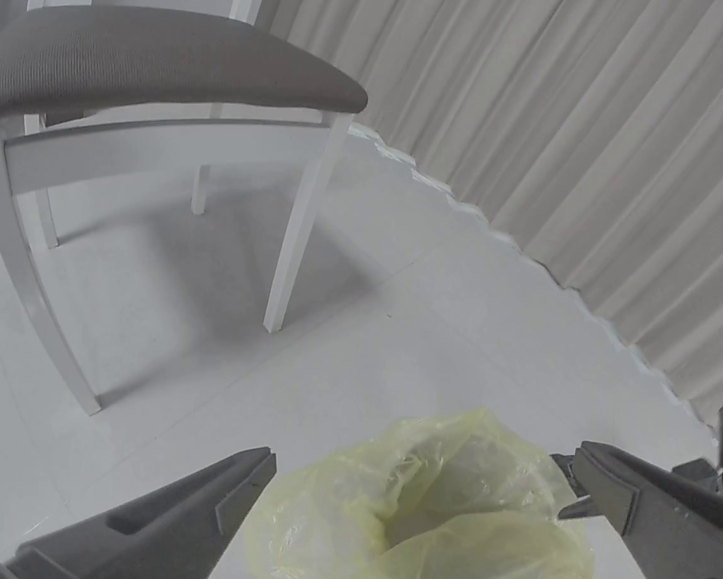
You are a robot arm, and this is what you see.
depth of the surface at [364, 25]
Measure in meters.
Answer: approx. 1.284m
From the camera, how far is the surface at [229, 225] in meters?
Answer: approx. 0.763m
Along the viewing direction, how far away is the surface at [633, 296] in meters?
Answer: approx. 1.056m
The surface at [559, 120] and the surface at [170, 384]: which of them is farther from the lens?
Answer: the surface at [559, 120]
